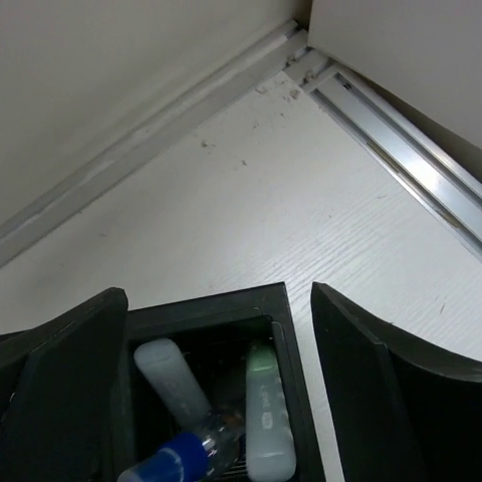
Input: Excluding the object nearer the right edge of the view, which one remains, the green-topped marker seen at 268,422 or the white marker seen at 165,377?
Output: the white marker
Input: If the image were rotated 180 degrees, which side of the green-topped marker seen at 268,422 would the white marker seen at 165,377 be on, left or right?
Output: right
